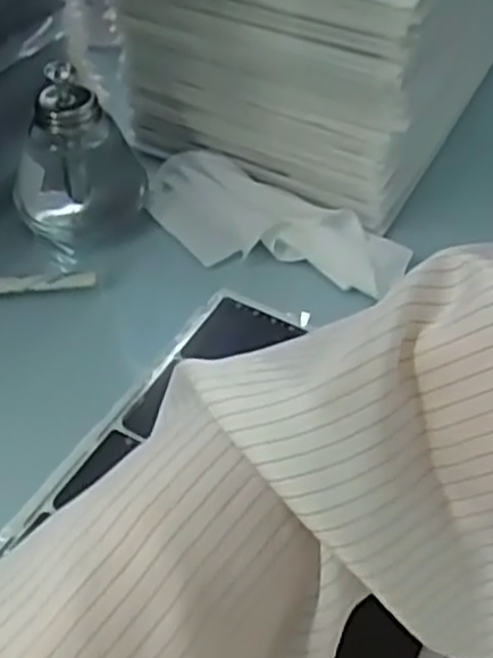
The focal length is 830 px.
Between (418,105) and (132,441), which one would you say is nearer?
(132,441)

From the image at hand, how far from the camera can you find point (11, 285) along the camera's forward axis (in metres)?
0.484

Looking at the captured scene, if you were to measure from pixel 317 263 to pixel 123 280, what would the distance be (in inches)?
4.61

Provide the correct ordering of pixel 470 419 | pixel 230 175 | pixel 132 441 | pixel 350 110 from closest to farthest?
1. pixel 470 419
2. pixel 132 441
3. pixel 350 110
4. pixel 230 175

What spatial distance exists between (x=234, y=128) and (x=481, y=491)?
1.148 ft

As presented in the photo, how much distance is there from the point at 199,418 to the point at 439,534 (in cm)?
7.7

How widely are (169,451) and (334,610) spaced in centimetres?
6.7

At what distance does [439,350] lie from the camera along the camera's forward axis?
23.3 centimetres

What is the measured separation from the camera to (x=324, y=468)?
0.754 feet

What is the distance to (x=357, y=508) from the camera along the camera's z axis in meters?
0.230

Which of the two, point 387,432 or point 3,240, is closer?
point 387,432

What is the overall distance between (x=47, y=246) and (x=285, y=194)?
15.2cm

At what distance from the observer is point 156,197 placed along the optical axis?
21.37 inches

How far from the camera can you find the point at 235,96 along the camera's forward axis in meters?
0.510

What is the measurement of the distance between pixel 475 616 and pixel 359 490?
56 millimetres

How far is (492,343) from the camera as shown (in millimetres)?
224

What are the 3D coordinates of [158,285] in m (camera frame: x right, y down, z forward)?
(-0.053, -0.026, 0.498)

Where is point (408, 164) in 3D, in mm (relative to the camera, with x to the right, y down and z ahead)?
(99, -101, 502)

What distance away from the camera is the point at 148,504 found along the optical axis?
0.239m

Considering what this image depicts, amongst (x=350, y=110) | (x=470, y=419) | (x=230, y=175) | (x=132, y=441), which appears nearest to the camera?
(x=470, y=419)

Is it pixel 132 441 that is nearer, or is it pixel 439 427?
pixel 439 427

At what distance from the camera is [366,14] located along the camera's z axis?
0.428 m

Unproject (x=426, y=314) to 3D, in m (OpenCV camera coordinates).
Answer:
(0.053, -0.004, 0.241)
